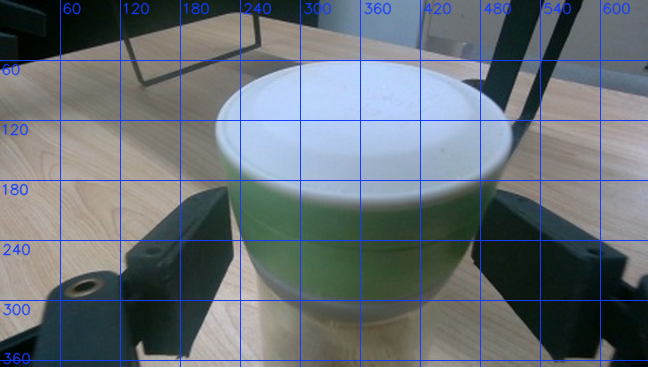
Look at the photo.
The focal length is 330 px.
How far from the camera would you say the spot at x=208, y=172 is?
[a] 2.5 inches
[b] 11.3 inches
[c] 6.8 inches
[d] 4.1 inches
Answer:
[b]
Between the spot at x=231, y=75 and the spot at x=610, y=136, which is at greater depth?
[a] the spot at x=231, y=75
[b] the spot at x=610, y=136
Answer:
[a]
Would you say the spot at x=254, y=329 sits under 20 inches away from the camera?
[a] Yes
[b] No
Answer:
[a]
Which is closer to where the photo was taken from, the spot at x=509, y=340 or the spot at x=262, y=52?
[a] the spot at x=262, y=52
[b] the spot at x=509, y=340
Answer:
[b]
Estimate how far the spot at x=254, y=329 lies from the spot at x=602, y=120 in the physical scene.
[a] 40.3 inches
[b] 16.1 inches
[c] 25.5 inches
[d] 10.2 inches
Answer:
[b]
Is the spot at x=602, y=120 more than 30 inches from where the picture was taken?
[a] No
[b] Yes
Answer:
[a]
